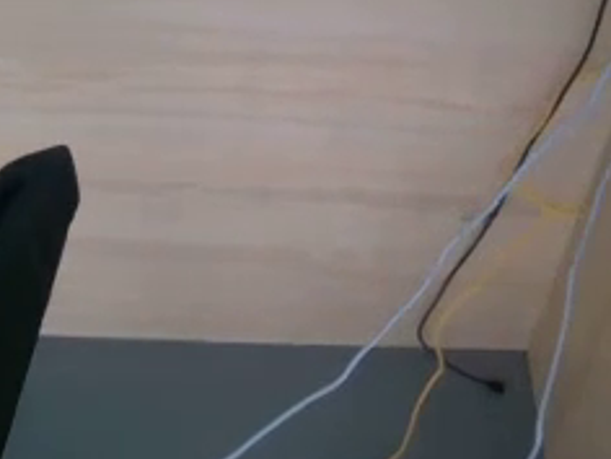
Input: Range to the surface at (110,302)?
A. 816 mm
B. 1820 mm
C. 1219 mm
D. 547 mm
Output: C
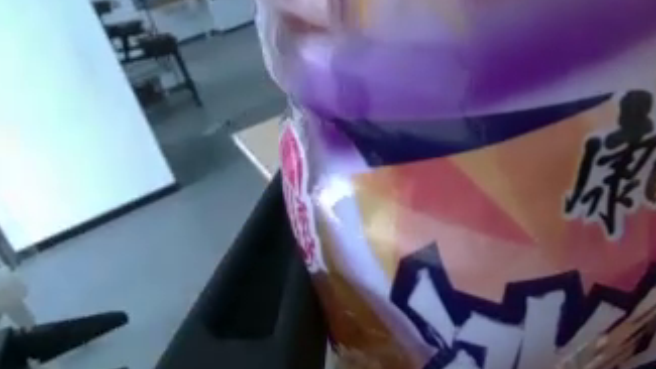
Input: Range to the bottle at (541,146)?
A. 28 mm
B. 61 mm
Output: B
